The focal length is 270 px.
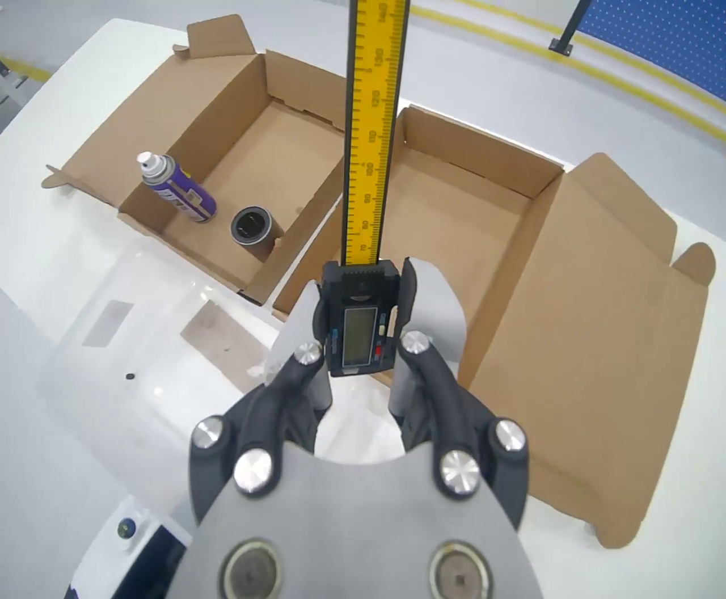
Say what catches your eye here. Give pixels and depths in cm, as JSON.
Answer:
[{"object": "digital caliper", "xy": [367, 142], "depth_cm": 8.8}, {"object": "spray can", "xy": [178, 190], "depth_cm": 32.2}, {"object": "dark cylinder", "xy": [253, 226], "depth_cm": 32.6}]

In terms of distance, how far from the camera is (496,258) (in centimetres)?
35.2

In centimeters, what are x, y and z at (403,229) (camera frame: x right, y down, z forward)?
(5.5, -8.0, 37.0)

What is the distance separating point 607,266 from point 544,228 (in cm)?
9.6

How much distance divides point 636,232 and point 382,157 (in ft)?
1.347

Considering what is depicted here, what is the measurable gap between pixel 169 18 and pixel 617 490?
10.826 feet

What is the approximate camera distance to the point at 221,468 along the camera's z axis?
0.061 m

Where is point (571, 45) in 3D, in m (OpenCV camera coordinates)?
(1.303, -1.524, 1.546)

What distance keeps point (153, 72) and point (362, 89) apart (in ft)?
2.239

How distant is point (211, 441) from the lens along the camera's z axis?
6.5 cm

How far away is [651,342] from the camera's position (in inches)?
12.01

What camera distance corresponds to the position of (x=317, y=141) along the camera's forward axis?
0.416 metres

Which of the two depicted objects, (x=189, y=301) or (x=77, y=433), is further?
(x=189, y=301)

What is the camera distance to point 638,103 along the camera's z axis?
4.676ft

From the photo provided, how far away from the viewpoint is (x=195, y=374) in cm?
33.4

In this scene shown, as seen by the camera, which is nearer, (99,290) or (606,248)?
(99,290)

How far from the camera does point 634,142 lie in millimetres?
1351

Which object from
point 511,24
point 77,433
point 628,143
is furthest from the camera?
point 511,24
